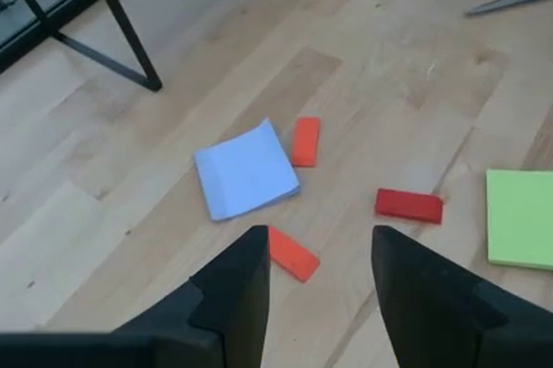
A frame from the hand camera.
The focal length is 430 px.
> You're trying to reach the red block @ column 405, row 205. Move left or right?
In the photo, the red block @ column 405, row 205 is found to the right of the gripper.
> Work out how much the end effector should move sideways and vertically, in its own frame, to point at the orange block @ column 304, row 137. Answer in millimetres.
The sideways and vertical offset from the gripper's axis to the orange block @ column 304, row 137 is 7 millimetres right and 44 millimetres down.
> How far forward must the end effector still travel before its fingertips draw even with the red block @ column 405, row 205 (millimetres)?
The approach depth from the fingertips to the red block @ column 405, row 205 is about 199 millimetres.
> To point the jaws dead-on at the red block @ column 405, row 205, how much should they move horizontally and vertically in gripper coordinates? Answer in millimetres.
To center the red block @ column 405, row 205 on the tool axis, the gripper moves 81 millimetres right and 79 millimetres down.
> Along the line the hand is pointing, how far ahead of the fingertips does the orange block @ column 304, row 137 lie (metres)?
The forward distance from the fingertips along the tool axis to the orange block @ column 304, row 137 is 0.267 metres.
